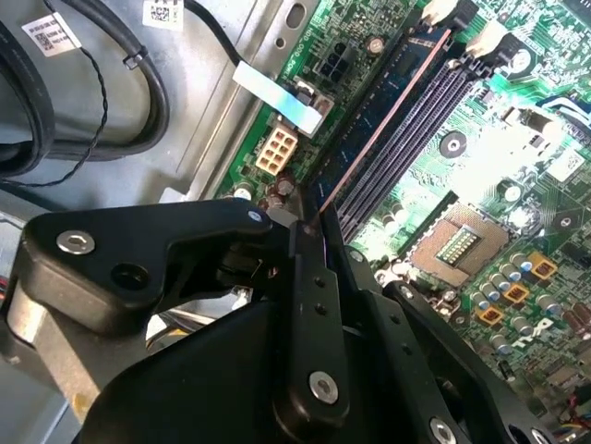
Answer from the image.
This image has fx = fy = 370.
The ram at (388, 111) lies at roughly 12.6 cm from the camera.
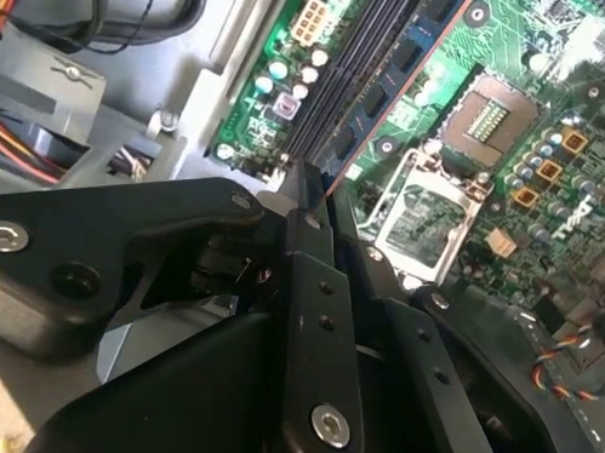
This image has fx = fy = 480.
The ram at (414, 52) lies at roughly 13.9 cm from the camera.
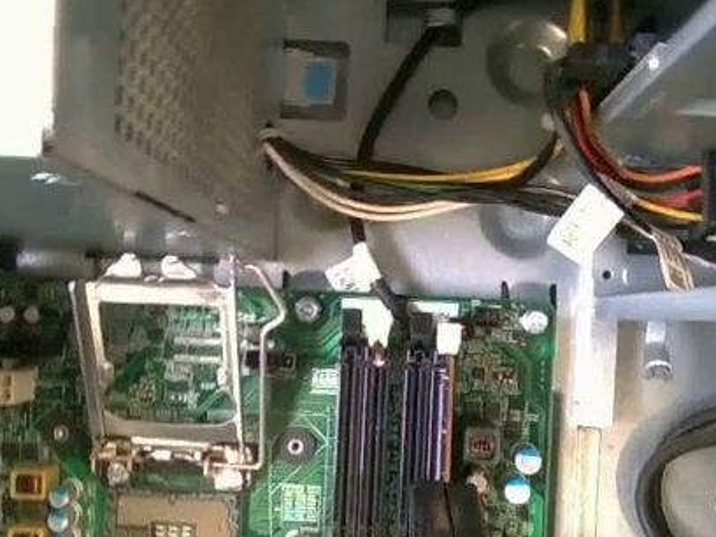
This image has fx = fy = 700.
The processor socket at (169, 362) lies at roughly 22.3 cm from the camera.
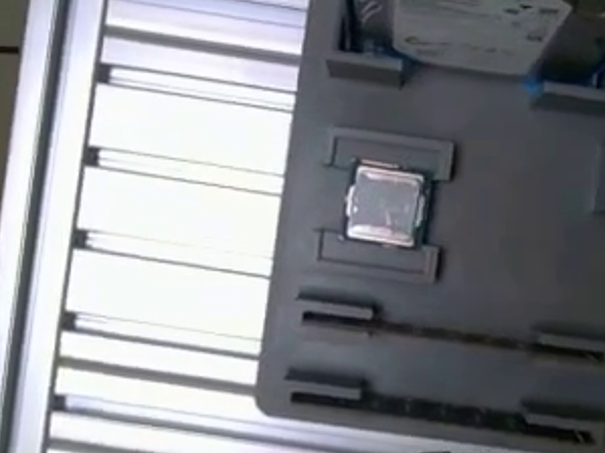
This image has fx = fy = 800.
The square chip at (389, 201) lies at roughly 35.5 cm from the camera.
